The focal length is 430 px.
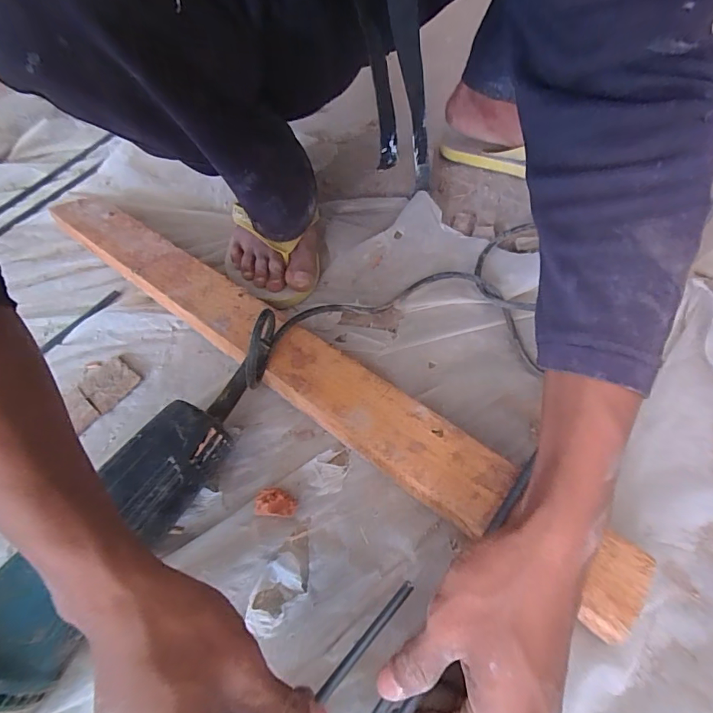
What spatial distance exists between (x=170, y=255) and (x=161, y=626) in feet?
1.185

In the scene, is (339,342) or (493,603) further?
(339,342)

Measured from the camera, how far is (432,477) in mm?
296

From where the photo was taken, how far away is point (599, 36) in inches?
7.56

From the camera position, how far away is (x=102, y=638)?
7.17 inches

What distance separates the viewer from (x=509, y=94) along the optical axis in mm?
451

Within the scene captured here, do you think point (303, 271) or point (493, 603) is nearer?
point (493, 603)

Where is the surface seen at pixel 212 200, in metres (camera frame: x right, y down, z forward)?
(-0.182, -0.198, 0.555)

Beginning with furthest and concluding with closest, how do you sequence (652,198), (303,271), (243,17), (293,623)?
(303,271) > (293,623) > (243,17) > (652,198)

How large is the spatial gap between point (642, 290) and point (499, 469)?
15.2 centimetres

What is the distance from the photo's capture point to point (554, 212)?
0.230 m

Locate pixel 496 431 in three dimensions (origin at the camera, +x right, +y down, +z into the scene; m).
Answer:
(0.114, 0.061, 0.349)

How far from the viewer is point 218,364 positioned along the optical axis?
1.342 feet

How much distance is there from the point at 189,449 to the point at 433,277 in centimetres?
27.3

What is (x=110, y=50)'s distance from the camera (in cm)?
18.3

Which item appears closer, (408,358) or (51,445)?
(51,445)

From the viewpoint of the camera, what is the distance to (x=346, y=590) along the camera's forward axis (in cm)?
28.8

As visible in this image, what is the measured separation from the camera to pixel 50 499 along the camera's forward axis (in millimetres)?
200

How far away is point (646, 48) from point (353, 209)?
1.129 ft

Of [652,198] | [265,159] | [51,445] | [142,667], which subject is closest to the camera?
[142,667]

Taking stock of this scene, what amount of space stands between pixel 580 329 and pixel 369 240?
0.294 meters

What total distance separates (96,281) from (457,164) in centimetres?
45.7

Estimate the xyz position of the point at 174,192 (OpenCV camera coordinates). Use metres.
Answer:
(-0.230, -0.208, 0.557)
